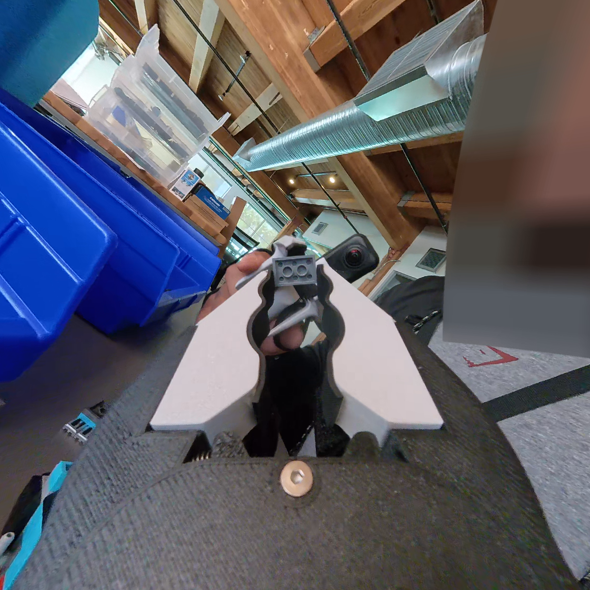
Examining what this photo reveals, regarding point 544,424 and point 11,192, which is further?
point 544,424

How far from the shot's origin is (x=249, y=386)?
0.072m

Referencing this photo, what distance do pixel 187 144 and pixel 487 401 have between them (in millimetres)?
1604

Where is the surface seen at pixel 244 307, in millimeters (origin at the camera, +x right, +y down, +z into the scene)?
(-19, 5, 102)

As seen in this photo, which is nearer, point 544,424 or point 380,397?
point 380,397

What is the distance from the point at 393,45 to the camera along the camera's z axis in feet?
8.616

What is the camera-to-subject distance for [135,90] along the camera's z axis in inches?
48.42

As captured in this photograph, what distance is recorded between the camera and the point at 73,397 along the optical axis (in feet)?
0.544

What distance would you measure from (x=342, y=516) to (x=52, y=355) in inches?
8.69

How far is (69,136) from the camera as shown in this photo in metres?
0.391

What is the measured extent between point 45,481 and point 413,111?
7.921 feet

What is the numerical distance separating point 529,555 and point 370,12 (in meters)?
3.269

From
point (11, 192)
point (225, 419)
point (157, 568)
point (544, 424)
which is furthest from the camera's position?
point (544, 424)

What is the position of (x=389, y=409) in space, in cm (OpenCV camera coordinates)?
(2.3, 2.9, 6.6)

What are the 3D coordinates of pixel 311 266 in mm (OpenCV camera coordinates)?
(9, -15, 147)

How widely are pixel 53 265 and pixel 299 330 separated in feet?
0.529

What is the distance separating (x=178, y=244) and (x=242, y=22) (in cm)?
370.8

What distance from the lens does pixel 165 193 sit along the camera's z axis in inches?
51.78

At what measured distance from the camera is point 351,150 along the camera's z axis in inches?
111.21

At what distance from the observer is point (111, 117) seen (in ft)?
3.968

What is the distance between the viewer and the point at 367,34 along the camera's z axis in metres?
2.687

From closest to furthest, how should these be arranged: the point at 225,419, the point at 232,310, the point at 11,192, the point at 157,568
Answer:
1. the point at 157,568
2. the point at 225,419
3. the point at 232,310
4. the point at 11,192

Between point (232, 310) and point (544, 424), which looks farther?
point (544, 424)
